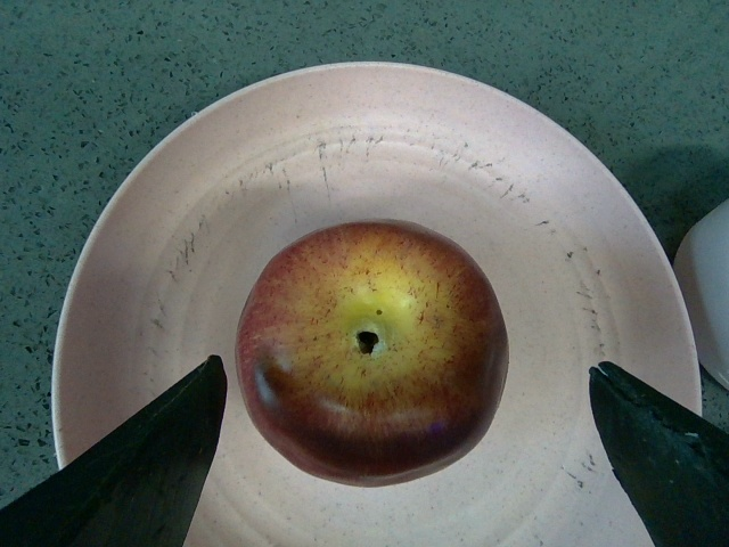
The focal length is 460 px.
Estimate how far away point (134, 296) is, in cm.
15.8
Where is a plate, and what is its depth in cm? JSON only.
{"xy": [312, 148], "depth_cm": 19.2}
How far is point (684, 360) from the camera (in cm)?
17.1
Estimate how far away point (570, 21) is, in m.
0.25
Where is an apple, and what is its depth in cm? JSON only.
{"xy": [373, 347], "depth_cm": 10.9}
